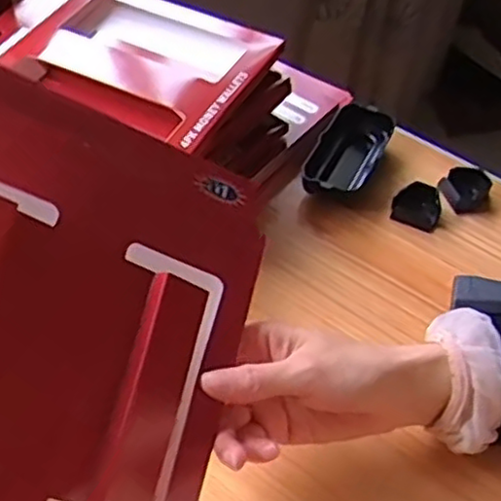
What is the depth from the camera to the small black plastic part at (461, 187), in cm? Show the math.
Edge pixels: (437, 187), (492, 187)
Physical size across the view ~ 4.6 cm
Size in pixels = 492 - 437 = 55 px
Focal length ~ 690 px
Depth = focal length * physical size / size in pixels = 690 * 4.6 / 55 = 57.7 cm
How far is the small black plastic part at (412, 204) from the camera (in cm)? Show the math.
Edge pixels: (393, 197), (440, 215)
Physical size across the view ~ 4.2 cm
Size in pixels = sqrt((440 - 393)**2 + (215 - 197)**2) = 50 px
Depth = focal length * physical size / size in pixels = 690 * 4.2 / 50 = 58.0 cm
